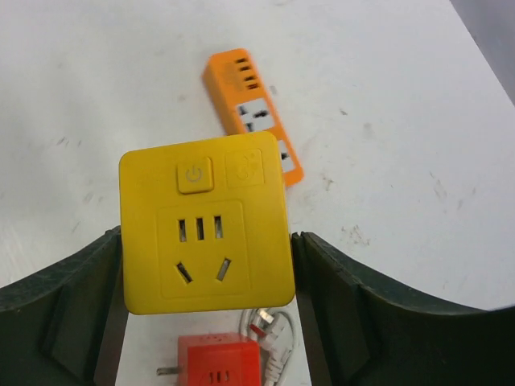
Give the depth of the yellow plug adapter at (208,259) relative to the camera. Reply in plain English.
In camera coordinates, the yellow plug adapter at (208,259) has a depth of 0.117m.
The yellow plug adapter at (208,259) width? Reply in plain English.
Side to side, the width of the yellow plug adapter at (208,259) is about 0.058m.
